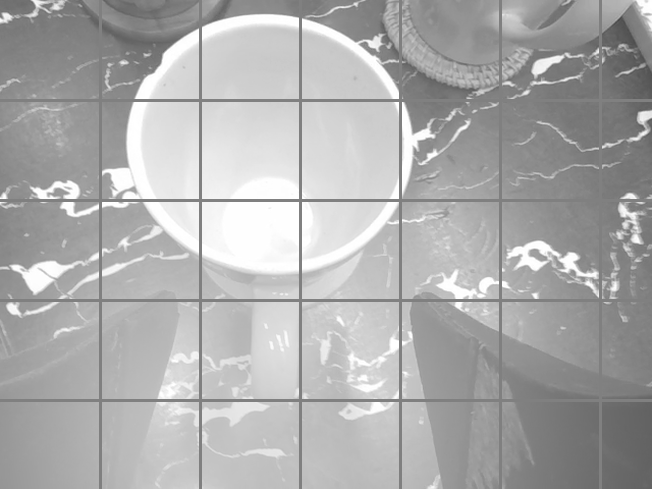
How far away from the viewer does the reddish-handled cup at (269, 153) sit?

19.1 centimeters

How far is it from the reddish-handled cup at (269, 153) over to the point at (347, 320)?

9.3 centimeters

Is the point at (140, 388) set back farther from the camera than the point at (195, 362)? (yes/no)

no

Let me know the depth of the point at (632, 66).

28.8 centimeters

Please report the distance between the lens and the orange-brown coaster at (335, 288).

22.3 centimeters

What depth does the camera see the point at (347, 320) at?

22.6 centimeters

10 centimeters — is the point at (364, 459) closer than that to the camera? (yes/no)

no

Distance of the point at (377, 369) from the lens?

22.3 centimeters

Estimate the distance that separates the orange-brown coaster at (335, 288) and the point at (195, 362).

7.8 centimeters

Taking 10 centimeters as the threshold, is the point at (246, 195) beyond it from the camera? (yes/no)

yes

